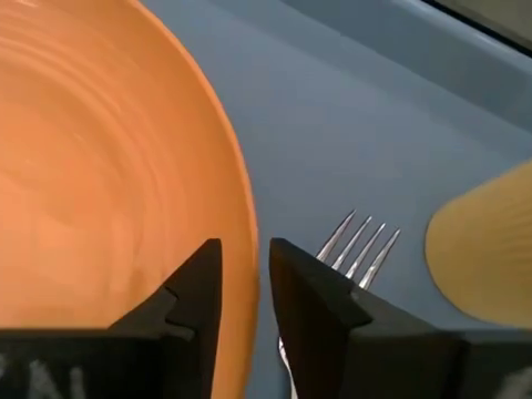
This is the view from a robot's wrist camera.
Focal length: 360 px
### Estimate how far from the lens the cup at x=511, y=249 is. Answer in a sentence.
From where the picture was taken, the cup at x=511, y=249 is about 0.120 meters away.

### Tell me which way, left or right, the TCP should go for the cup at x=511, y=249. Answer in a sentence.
The cup at x=511, y=249 lies to the gripper's right.

